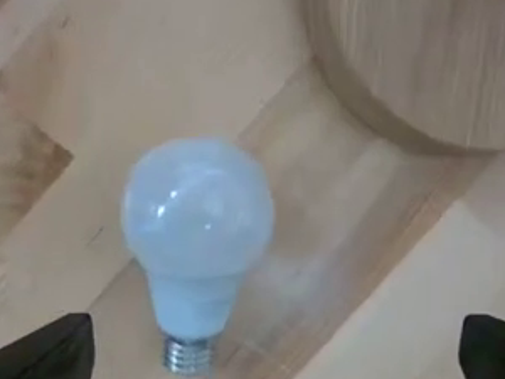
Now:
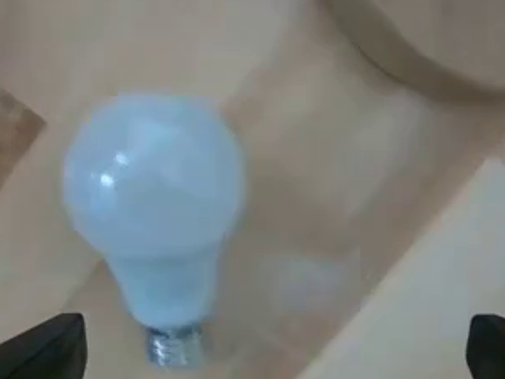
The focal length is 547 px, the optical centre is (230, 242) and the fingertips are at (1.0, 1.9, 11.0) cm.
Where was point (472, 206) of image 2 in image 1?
[441, 242]
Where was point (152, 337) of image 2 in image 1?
[169, 344]
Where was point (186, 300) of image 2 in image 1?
[209, 316]
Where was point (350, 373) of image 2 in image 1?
out of view
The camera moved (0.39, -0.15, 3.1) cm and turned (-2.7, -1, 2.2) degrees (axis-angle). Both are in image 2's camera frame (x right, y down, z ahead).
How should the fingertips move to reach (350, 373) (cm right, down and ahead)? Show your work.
Same point in image 1: out of view, so can't triangulate
Depth by eye ≈ 23.0 cm
Right of the camera = (x - centre x) × depth / focal length = (350 - 230) × 23.0 / 547 = 5.0 cm
Down from the camera = (y - centre y) × depth / focal length = (373 - 242) × 23.0 / 547 = 5.5 cm
Offset = (right, down, depth) - fingertips = (5.0, 5.5, 23.0) - (1.0, 1.9, 11.0) = (4.0, 3.6, 12.0) cm
Would the fingertips close on that exact spot? no
